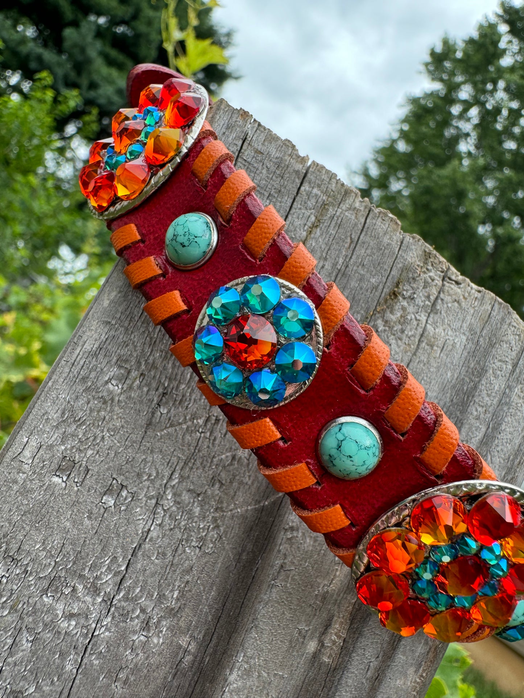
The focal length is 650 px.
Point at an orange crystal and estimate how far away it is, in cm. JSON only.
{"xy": [395, 551], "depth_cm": 9.7}
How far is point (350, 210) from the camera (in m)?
0.118
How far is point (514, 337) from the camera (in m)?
0.122
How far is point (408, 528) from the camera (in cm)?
9.7
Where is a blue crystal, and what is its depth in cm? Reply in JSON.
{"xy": [293, 317], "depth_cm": 9.6}
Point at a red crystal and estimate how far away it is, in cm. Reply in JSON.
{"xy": [250, 341], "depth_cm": 9.6}
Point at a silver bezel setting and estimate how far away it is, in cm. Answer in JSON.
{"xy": [162, 171], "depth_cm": 10.4}
